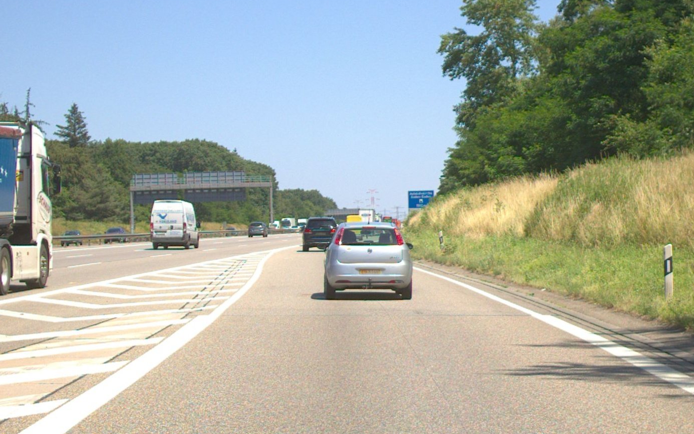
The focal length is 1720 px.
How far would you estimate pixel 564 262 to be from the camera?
41267 mm

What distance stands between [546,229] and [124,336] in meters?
32.1

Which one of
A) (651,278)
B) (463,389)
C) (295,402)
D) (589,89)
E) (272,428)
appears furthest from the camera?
(589,89)

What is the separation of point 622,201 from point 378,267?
15.4 m

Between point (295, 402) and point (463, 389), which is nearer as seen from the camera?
point (295, 402)

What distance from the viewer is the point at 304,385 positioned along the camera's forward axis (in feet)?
53.2

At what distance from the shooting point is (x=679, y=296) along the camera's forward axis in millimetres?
26383

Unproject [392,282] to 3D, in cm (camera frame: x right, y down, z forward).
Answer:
(83, 118, 3126)

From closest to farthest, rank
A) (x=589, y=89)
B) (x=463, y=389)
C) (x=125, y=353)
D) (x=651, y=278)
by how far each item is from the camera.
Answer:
(x=463, y=389) < (x=125, y=353) < (x=651, y=278) < (x=589, y=89)

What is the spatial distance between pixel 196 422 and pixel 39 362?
5.96 meters

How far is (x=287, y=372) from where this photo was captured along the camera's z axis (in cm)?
1756

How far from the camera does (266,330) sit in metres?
24.0

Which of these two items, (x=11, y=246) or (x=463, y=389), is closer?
(x=463, y=389)

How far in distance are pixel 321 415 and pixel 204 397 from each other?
1794mm

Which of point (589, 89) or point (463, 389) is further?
point (589, 89)

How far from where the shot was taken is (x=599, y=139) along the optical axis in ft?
260

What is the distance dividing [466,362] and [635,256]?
1763 centimetres

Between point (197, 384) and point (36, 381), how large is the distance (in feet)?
5.24

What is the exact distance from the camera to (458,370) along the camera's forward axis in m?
17.7

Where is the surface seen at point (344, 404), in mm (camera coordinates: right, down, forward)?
(-21, 1554, 14338)

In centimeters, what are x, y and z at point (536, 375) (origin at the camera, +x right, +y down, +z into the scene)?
(186, 155, 1691)

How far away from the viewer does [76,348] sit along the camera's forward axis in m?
20.4

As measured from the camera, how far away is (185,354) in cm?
1986
